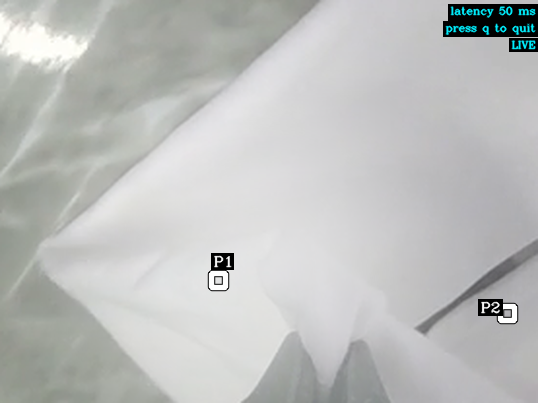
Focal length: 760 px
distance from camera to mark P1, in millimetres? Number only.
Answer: 243
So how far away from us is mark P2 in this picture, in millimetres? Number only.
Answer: 257
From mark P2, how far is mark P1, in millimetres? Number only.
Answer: 101
